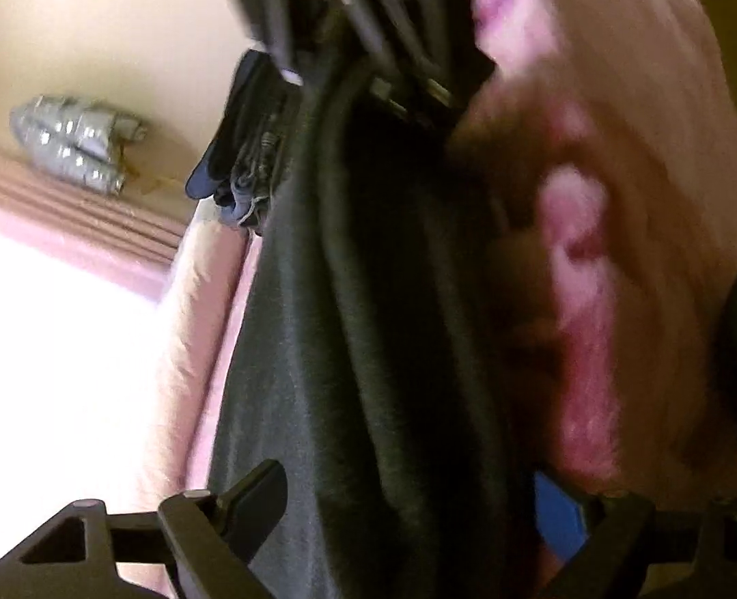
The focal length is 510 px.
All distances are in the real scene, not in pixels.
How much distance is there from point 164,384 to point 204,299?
17.8cm

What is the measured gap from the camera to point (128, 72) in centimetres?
193.0

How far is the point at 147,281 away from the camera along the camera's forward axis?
2049mm

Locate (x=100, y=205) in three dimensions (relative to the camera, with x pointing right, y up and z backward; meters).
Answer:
(-1.199, 0.439, -2.061)

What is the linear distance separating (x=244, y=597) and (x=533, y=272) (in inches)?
5.91

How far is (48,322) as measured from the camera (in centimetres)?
174.0

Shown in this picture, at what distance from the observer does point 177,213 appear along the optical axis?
2.332m

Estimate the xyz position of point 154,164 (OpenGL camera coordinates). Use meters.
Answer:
(-1.101, 0.707, -2.439)

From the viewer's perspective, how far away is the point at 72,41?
1773mm

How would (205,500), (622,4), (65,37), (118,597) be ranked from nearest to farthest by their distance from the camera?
(118,597), (205,500), (622,4), (65,37)

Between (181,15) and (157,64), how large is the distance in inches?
11.56

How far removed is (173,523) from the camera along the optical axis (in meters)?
0.085

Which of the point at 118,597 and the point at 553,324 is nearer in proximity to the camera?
the point at 118,597

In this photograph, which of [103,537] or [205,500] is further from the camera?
[205,500]

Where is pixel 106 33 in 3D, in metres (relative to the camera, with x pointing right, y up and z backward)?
(-1.106, 1.135, -1.746)

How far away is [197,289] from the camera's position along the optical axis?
897 mm

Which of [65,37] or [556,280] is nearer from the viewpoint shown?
[556,280]

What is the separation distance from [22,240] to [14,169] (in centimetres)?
38.6

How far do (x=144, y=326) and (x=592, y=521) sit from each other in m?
2.144

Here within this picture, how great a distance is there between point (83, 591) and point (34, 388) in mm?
1997

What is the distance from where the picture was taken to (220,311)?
90.5cm

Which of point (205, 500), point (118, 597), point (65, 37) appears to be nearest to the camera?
point (118, 597)

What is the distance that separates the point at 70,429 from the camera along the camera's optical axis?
1649 millimetres
